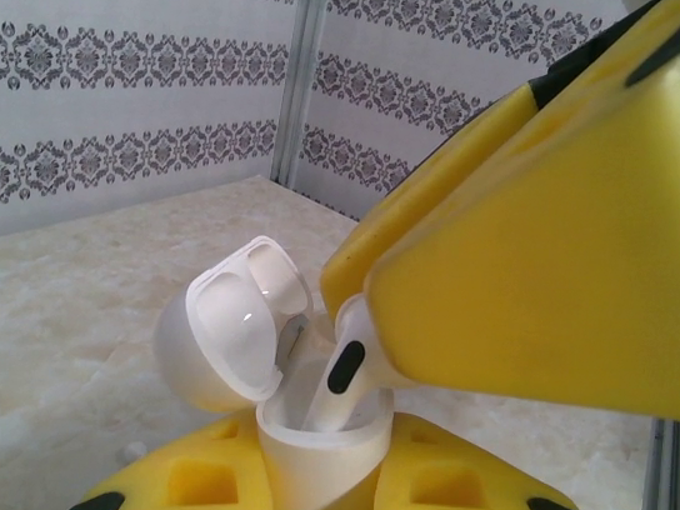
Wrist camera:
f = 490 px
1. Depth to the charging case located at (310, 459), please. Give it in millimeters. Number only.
75
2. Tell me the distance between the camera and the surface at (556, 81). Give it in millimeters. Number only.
105
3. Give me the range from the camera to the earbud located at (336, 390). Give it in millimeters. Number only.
78
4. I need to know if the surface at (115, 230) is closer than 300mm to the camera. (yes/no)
no
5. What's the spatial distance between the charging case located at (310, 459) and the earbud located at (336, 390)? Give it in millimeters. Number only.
11
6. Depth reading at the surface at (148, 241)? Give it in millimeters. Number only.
638
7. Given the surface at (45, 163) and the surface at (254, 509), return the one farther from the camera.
surface at (45, 163)
